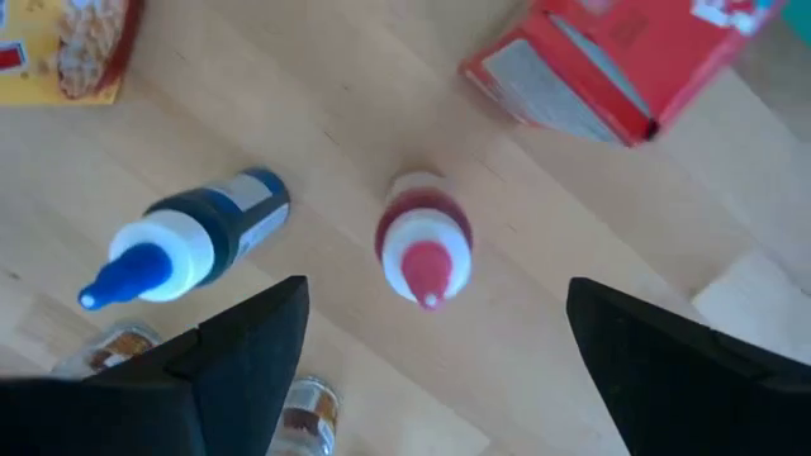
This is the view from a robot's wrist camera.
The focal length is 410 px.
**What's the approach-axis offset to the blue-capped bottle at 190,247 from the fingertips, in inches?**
~0.9 inches

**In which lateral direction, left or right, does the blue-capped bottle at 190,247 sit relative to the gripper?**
left

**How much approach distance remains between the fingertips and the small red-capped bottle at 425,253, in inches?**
~0.6 inches

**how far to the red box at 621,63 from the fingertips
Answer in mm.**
~67 millimetres

